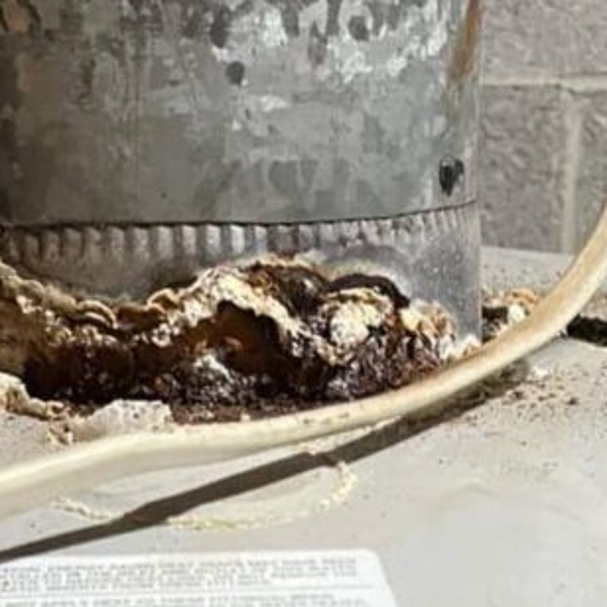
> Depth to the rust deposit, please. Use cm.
about 50.1 centimeters
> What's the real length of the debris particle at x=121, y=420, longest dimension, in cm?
about 2.2 centimeters
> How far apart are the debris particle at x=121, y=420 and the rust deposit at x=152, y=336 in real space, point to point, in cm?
about 2.4 centimeters
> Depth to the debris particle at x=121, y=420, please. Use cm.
about 48.6 centimeters
